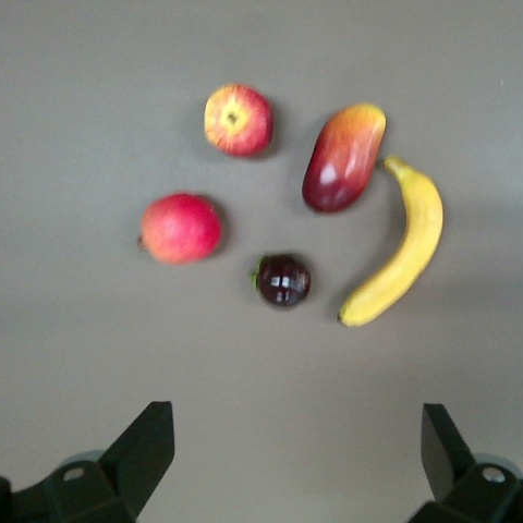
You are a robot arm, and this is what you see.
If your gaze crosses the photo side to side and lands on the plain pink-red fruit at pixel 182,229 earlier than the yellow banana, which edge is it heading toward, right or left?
right
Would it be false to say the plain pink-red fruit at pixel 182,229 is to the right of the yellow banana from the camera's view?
yes
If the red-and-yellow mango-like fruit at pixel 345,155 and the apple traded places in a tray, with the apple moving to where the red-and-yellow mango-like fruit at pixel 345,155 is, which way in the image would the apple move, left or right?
right
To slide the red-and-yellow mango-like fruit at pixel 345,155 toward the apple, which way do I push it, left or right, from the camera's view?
left
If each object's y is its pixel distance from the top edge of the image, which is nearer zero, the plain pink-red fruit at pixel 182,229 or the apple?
the apple
